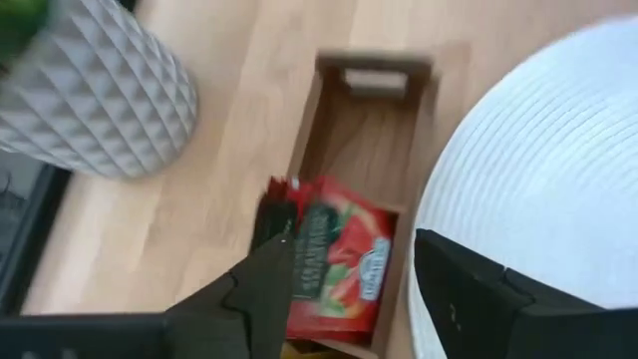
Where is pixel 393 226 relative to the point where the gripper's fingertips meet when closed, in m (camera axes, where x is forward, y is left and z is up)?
(0.064, -0.028, -0.005)

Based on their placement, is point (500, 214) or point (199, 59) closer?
point (500, 214)

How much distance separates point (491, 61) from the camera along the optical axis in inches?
8.77

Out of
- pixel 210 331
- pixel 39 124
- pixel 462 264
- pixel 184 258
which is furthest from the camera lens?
pixel 184 258

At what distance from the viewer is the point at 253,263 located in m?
0.079

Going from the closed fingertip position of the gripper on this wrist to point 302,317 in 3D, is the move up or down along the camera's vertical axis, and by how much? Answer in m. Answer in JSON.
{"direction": "down", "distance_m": 0.042}

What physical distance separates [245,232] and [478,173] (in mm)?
170

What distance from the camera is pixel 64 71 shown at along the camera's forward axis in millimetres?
180

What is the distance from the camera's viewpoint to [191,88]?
27.7 centimetres

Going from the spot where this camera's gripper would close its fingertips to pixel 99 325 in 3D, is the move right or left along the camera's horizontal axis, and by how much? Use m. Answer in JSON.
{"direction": "left", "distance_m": 0.034}

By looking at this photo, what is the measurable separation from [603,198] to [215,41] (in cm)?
32.0

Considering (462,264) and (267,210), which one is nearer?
(462,264)

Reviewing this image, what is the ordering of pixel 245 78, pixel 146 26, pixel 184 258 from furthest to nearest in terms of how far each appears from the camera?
pixel 146 26, pixel 245 78, pixel 184 258

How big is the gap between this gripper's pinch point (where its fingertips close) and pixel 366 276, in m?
0.061

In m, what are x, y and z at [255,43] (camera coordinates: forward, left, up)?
(0.287, 0.059, 0.124)

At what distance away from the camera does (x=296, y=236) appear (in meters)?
0.148

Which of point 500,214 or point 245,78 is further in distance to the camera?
point 245,78

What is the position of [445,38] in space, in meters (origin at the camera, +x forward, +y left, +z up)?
(0.237, -0.091, 0.107)

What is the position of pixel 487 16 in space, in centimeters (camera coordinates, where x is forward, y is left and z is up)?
(23.2, -12.0, 12.0)

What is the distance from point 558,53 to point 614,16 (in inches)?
1.62

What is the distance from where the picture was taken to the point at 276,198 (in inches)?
6.14

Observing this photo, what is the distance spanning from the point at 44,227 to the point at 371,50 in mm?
333

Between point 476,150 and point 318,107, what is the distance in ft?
0.349

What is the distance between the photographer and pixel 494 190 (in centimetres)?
20.1

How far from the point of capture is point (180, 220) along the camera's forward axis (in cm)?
26.4

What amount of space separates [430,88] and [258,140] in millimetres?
139

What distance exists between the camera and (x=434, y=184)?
0.213m
